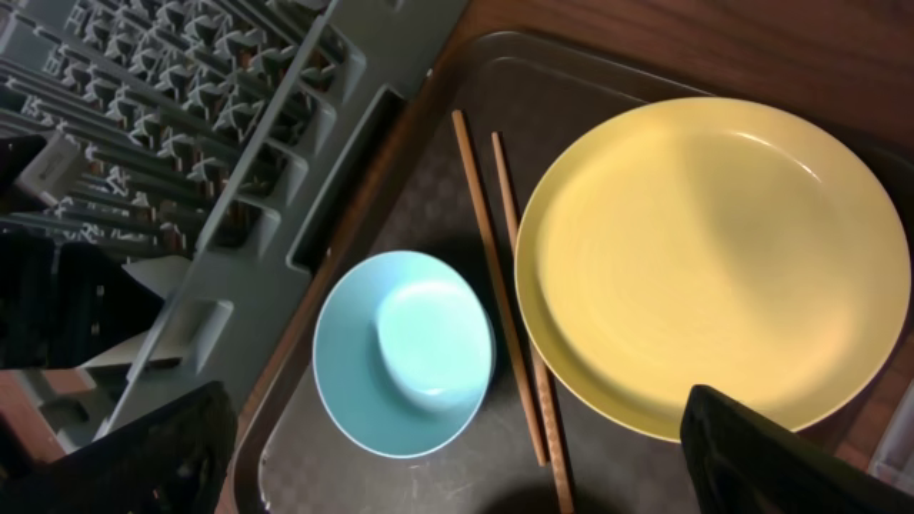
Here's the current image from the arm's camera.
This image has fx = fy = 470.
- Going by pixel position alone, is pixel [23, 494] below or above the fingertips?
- Below.
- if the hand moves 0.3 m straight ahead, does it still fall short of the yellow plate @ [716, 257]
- No.
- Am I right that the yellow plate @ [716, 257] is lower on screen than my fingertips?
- No.
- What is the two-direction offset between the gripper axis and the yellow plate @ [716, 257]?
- Right by 0.148 m and down by 0.039 m.
